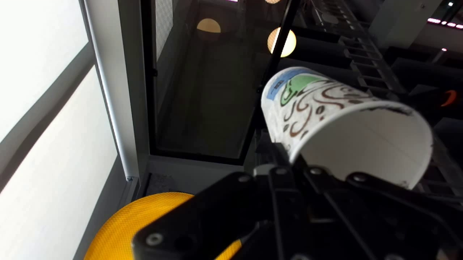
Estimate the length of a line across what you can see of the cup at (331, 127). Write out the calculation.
True span ≈ 12.1 cm
Endpoints: (260, 101), (428, 163)
Span in the image = sqrt((428 - 260)^2 + (163 - 101)^2) = 179 px
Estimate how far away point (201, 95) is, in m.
1.577
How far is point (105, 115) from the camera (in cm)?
114.3
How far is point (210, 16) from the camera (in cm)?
132.4
